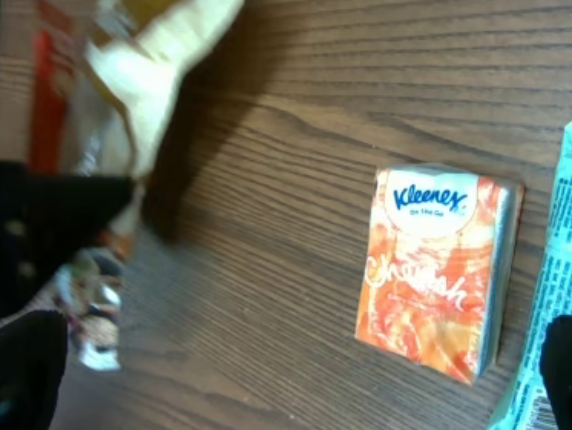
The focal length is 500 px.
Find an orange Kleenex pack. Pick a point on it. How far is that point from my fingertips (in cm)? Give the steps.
Where the fingertips would meet: at (306, 338), depth: about 9.5 cm
Orange Kleenex pack: at (445, 211), depth: about 18.0 cm
Ahead = object depth - fingertip depth = 18.0 - 9.5 = 8.5 cm
Right of the fingertips: about 5.0 cm
Down from the fingertips: about -1.5 cm
Distance = sqrt(ahead^2 + right^2 + down^2) = sqrt(8.5^2 + 5.0^2 + (-1.5)^2) = 10.0 cm
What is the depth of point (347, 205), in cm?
23.7
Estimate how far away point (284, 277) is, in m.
0.260
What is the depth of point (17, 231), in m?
0.210
